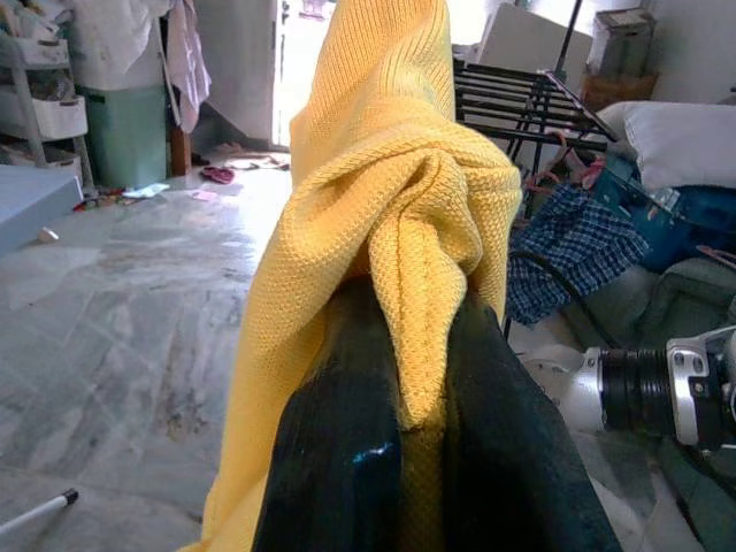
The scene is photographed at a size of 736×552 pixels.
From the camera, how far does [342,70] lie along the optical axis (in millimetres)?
129

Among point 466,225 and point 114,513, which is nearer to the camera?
point 466,225

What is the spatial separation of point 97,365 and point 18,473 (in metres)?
0.349

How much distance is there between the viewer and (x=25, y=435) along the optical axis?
3.571 feet

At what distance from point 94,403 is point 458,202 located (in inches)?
54.56

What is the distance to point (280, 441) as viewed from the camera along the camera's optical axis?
0.059 metres

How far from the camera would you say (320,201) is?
2.97 inches

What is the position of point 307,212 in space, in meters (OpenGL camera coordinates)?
(-0.011, 0.010, -0.075)

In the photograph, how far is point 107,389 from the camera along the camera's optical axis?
1244 millimetres

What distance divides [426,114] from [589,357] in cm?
30.6

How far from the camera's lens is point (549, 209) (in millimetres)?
859

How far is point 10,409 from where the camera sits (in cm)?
113.8

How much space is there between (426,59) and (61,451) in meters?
1.291

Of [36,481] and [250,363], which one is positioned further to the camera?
[36,481]

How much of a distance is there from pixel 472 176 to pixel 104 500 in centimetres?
119.9

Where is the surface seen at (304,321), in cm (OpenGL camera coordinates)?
(-1.2, -0.8, -7.9)

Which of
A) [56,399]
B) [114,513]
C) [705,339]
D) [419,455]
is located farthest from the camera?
[56,399]

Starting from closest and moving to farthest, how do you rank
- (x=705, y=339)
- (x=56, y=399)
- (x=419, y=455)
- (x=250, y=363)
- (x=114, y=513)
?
(x=419, y=455) → (x=250, y=363) → (x=705, y=339) → (x=114, y=513) → (x=56, y=399)

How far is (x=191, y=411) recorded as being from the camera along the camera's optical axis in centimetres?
122.9

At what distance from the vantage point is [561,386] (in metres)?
0.327

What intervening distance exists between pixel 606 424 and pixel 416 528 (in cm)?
31.0

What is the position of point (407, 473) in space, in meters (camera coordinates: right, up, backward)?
(0.004, -0.026, -0.061)

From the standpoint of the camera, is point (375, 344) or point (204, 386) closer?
point (375, 344)
